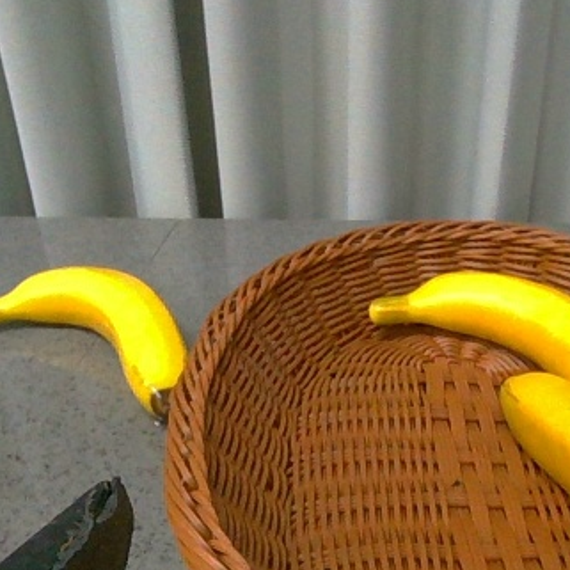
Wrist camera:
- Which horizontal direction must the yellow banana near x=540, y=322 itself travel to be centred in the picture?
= left
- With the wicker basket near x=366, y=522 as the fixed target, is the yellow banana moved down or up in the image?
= down
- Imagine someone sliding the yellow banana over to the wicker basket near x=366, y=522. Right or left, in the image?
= left
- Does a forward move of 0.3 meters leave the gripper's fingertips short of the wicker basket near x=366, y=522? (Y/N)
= N
